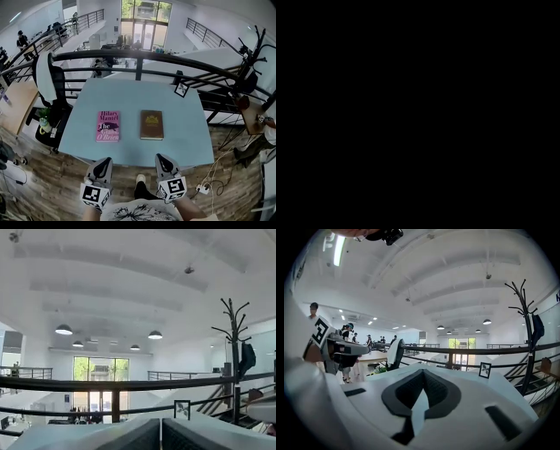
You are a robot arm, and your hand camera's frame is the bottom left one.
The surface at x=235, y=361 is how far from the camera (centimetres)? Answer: About 93.9 cm.
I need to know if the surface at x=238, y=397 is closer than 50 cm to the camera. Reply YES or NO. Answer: NO.
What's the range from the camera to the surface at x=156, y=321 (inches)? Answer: About 241.6 in.
